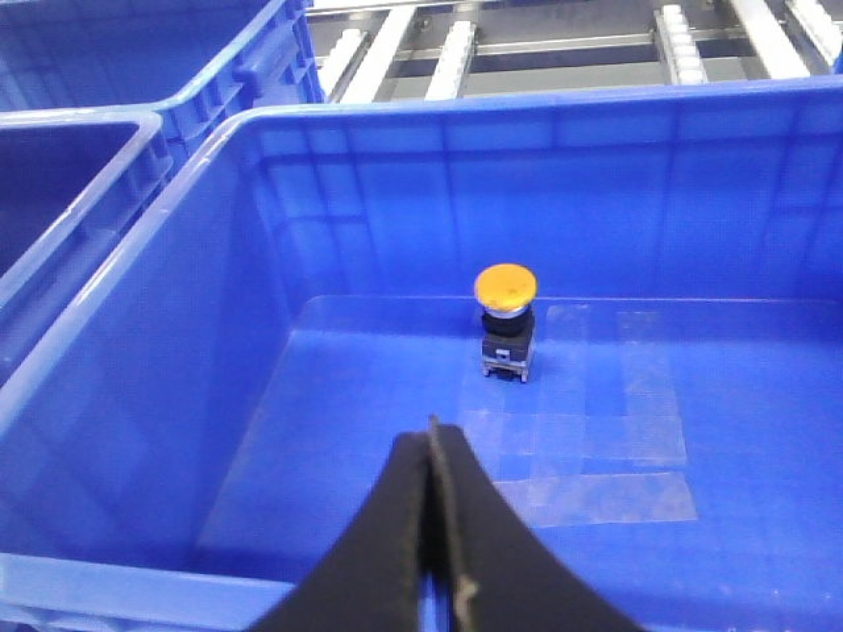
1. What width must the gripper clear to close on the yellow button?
~0.038 metres
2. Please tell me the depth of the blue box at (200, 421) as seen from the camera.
~0.381 metres
